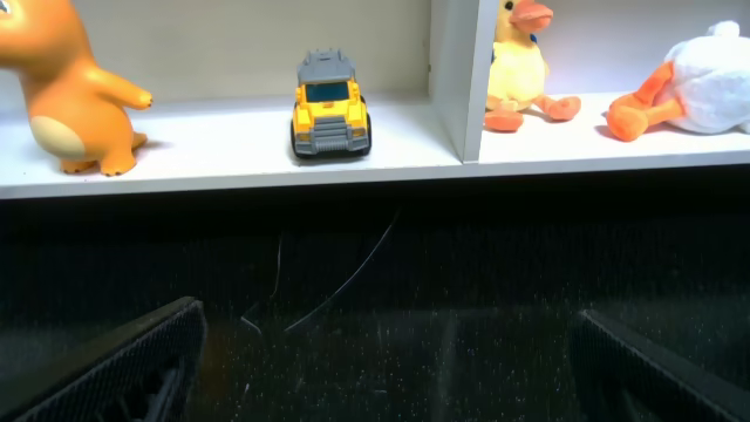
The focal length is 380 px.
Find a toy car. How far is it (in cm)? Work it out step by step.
Pixel: (332, 128)
Opposite edges: (295, 105), (364, 102)
Size in the image = sqrt((364 - 295)^2 + (105 - 102)^2) = 69 px
Physical size: about 5.2 cm
Depth = focal length * physical size / size in the image = 380 * 5.2 / 69 = 28.6 cm
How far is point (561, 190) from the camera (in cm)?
42.8
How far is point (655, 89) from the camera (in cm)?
31.2
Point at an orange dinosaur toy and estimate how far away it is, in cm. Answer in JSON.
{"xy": [79, 95], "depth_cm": 26.4}
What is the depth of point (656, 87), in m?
0.312
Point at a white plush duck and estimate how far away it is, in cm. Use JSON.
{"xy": [694, 95], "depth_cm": 29.8}
